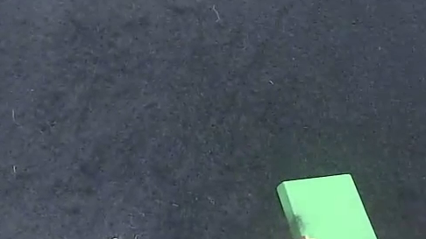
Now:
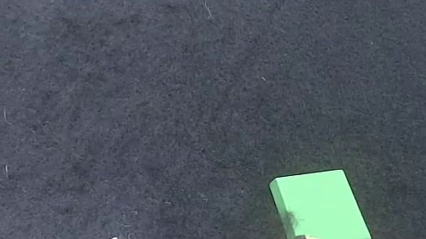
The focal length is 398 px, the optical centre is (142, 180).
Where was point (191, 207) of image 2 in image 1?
[198, 209]
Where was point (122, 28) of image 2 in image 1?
[130, 30]
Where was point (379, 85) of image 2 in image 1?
[386, 90]
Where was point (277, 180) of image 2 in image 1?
[284, 184]
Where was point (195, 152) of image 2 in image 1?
[203, 155]
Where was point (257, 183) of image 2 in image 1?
[264, 186]
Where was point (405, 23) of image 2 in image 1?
[413, 28]
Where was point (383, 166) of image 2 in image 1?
[390, 171]
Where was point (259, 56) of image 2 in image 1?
[267, 60]
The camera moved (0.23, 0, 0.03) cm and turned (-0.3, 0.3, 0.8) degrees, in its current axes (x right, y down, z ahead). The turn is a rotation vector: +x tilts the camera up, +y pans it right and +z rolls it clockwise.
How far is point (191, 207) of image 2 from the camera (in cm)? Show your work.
Match in image 1: (198, 209)
Lens distortion: small
With the camera's turn undone = (198, 209) rotated by (0.3, -0.3, -0.8) degrees = (196, 206)
Parallax in x = 196 - 191 = 5 px, too small to triangulate
Depth by eye ~ 17.9 cm
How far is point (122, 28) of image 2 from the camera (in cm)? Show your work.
Match in image 1: (130, 30)
Lens distortion: small
With the camera's turn undone = (130, 30) rotated by (0.3, -0.3, -0.8) degrees = (126, 28)
Parallax in x = 126 - 122 = 4 px, too small to triangulate
Depth by eye ~ 21.6 cm
